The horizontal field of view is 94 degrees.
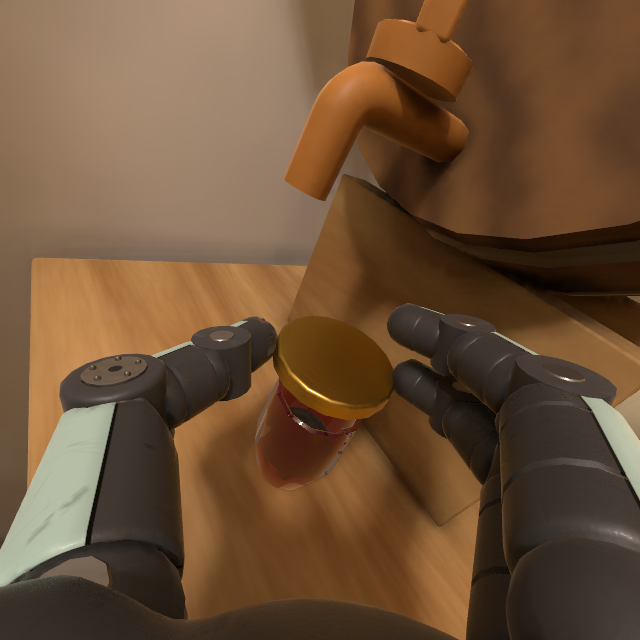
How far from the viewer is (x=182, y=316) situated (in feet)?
0.973

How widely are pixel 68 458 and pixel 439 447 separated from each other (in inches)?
8.41

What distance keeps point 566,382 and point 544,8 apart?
0.440ft

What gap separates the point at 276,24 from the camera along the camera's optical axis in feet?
1.005

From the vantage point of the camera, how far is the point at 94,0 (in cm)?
23.6

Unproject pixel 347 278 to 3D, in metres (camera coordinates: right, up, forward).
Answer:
(0.025, 0.037, 0.268)

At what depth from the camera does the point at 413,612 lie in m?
0.174

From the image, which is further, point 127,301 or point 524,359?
point 127,301

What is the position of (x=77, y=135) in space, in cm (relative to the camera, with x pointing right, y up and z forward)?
(-22.8, 17.4, 28.0)

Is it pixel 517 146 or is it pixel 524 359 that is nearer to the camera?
pixel 524 359

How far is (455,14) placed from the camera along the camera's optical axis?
0.280ft

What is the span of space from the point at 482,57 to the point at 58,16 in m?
0.318

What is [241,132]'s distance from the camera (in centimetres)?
35.3

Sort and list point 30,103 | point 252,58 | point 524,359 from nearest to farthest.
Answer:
1. point 524,359
2. point 30,103
3. point 252,58

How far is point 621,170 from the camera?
97 mm

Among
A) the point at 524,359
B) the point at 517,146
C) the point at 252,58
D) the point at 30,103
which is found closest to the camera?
the point at 524,359

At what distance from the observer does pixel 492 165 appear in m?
0.126

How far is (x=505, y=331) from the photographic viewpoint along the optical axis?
0.568ft

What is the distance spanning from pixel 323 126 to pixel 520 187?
3.25 inches

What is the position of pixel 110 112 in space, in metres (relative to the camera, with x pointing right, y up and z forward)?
(-0.198, 0.197, 0.282)

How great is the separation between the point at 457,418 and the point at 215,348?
0.100 meters

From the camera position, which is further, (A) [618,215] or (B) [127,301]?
(B) [127,301]

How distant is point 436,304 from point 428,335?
0.288 feet
